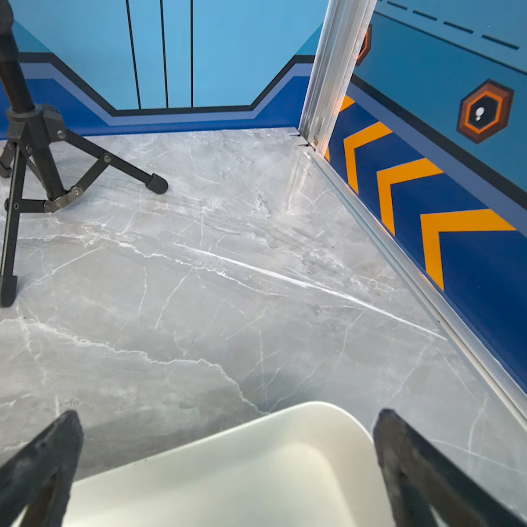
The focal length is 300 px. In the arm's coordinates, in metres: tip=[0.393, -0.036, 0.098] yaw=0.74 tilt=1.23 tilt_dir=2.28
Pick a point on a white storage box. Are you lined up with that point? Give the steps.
White storage box: at (225, 470)
Spot straight below the gripper: (217, 480)
Offset right in the picture ≈ 0.004 m
Offset up in the picture ≈ 0.004 m
Picture right, in the arm's axes = (cos(yaw), sin(yaw)) = (cos(0.74), sin(0.74)) = (0.738, 0.674)
Picture up, in the arm's axes = (-sin(yaw), cos(yaw)) = (-0.674, 0.738)
Move = offset right · picture right + offset up · picture up = 0.004 · (0.738, 0.674) + 0.004 · (-0.674, 0.738) = (0.000, 0.006) m
Goal = tip + move = (0.393, -0.036) + (0.000, 0.006) = (0.393, -0.030) m
Length of the move = √(0.000² + 0.006²) = 0.006 m
Lined up (within 0.02 m)? 0.006 < 0.02, so yes
